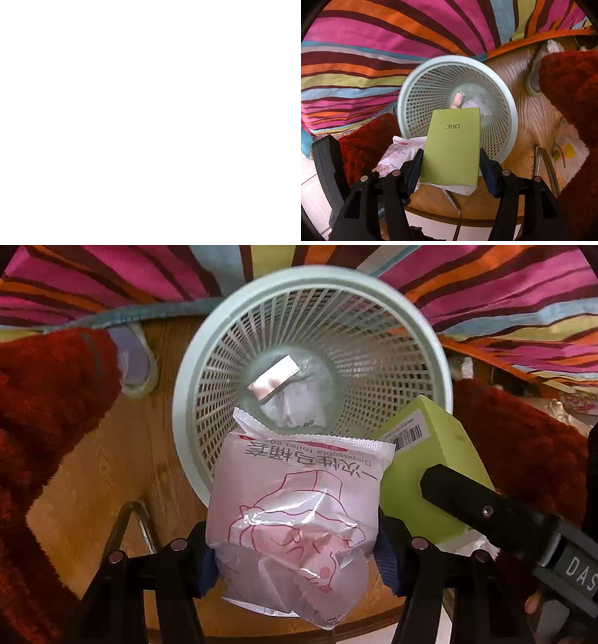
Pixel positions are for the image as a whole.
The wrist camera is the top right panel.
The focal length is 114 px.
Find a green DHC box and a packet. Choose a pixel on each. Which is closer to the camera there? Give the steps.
Green DHC box: at (453, 146), depth ≈ 11.2 cm
Packet: at (397, 154), depth ≈ 13.9 cm
Comparison: 11.2 < 13.9
Closer to the camera: green DHC box
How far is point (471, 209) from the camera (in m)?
0.594
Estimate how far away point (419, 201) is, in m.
0.807
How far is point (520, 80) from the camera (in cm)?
31.5
